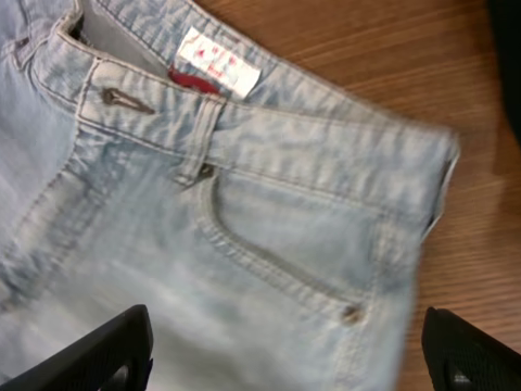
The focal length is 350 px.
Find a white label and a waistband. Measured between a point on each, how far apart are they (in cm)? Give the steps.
White label: pixel (210, 58), depth ≈ 21.0 cm
Waistband: pixel (300, 136), depth ≈ 19.8 cm
Difference across the image ≈ 7.3 cm
Depth difference = 21.0 - 19.8 = 1.2 cm
Straight-line distance = √(difference across the image² + depth difference²) = √(7.3² + 1.2²) = 7.4 cm
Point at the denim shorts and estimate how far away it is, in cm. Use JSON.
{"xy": [231, 207], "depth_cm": 21.0}
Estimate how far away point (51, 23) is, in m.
0.229
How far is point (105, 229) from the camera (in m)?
0.227
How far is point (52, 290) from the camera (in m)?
0.237
